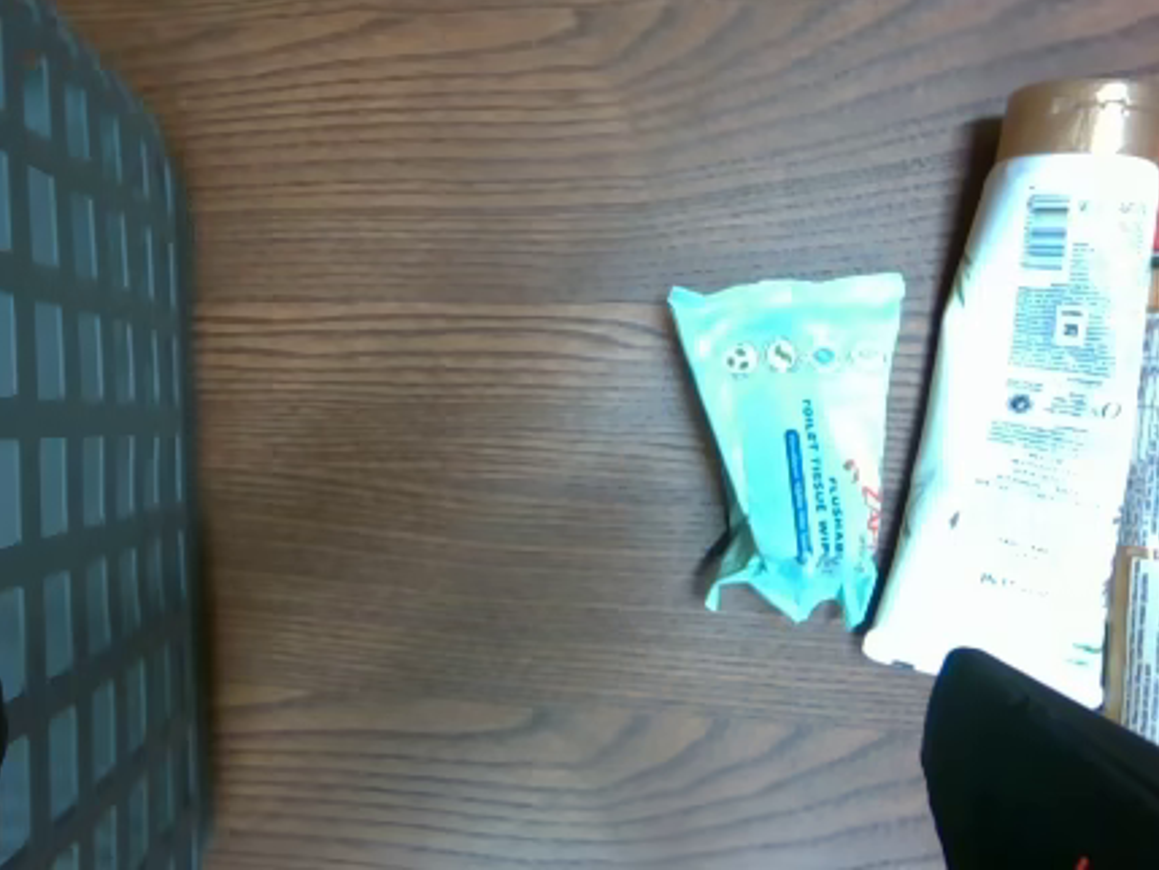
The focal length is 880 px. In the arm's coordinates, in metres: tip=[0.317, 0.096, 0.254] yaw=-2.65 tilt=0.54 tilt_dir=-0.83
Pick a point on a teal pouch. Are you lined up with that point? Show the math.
Teal pouch: pixel (784, 341)
Going straight down, the gripper lands at: (542, 510)
Error right in the picture ≈ 0.089 m
Error up in the picture ≈ 0.065 m
Picture right, in the arm's axes = (cos(yaw), sin(yaw)) = (cos(-2.65), sin(-2.65)) = (-0.882, -0.472)
Picture up, in the arm's axes = (-sin(yaw), cos(yaw)) = (0.472, -0.882)
Move = error right · picture right + error up · picture up = 0.089 · (-0.882, -0.472) + 0.065 · (0.472, -0.882) = (-0.048, -0.099) m
Target = tip + move = (0.317, 0.096) + (-0.048, -0.099) = (0.269, -0.003) m
Length of the move = √((-0.048)² + (-0.099)²) = 0.110 m
Lined up (within 0.02 m)? 0.110 ≥ 0.02, so no
